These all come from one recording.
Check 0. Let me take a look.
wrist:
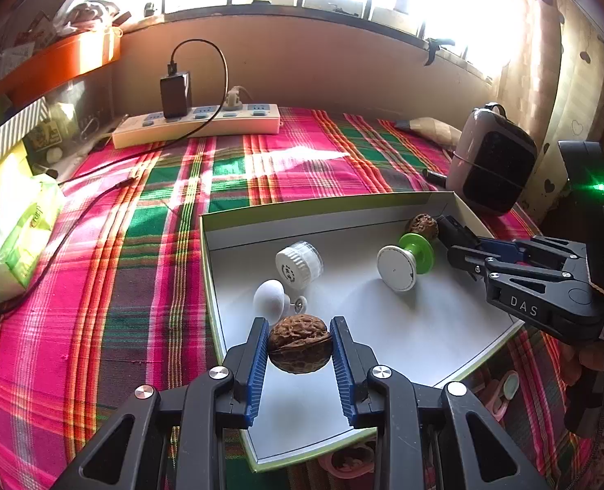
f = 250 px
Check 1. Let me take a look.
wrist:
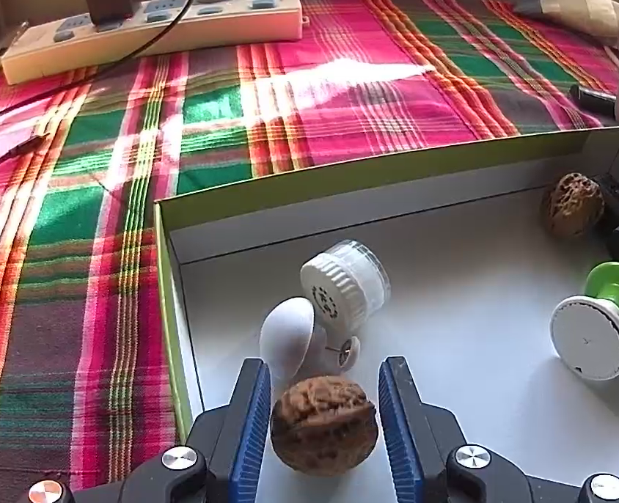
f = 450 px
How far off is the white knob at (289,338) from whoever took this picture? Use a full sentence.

The distance from the camera to the white knob at (289,338) is 13.0 centimetres.

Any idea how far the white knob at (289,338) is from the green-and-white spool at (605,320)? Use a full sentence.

The estimated distance from the green-and-white spool at (605,320) to the white knob at (289,338) is 10.1 centimetres.

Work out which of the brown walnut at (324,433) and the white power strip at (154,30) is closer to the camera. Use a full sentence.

From the camera's viewpoint, the closer of the brown walnut at (324,433) and the white power strip at (154,30) is the brown walnut.

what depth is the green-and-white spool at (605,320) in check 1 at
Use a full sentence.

By my estimate, the green-and-white spool at (605,320) in check 1 is 12.1 centimetres from the camera.

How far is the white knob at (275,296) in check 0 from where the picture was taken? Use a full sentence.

The distance between the lens and the white knob at (275,296) in check 0 is 13.1 centimetres.

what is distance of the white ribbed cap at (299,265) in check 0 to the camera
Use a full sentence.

The distance between the camera and the white ribbed cap at (299,265) in check 0 comes out to 14.5 centimetres.

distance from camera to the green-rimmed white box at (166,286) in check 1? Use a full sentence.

The green-rimmed white box at (166,286) in check 1 lies at roughly 13.3 centimetres from the camera.

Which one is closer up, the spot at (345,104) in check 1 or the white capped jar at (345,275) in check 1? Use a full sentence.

Comparing how far the spot at (345,104) in check 1 and the white capped jar at (345,275) in check 1 are from the camera, the nearer is the white capped jar at (345,275) in check 1.

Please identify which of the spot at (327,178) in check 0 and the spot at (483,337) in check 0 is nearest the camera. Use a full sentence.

Checking the spot at (327,178) in check 0 against the spot at (483,337) in check 0, the one with less depth is the spot at (483,337) in check 0.

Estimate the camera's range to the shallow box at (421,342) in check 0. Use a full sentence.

The shallow box at (421,342) in check 0 lies at roughly 14.7 centimetres from the camera.

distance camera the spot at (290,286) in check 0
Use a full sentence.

The estimated depth of the spot at (290,286) in check 0 from the camera is 15.9 centimetres.

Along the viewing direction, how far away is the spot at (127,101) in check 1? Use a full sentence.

The range from the camera to the spot at (127,101) in check 1 is 26.5 centimetres.

